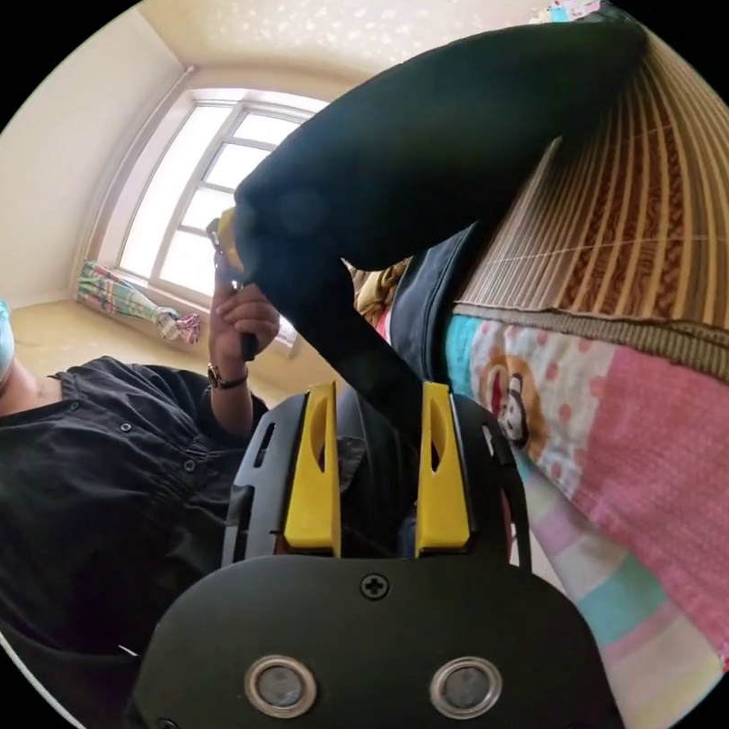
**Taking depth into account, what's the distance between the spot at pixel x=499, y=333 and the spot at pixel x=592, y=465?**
10.3 centimeters

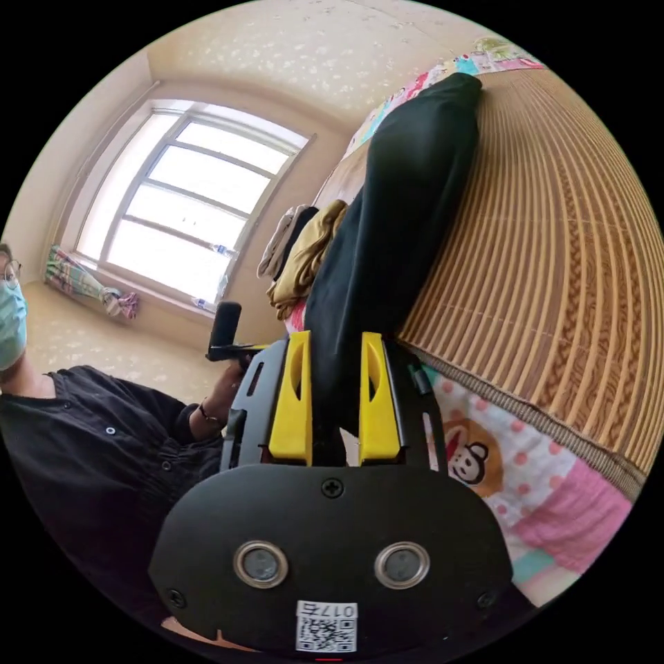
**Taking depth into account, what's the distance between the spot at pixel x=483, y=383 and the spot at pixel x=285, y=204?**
169.8 centimeters

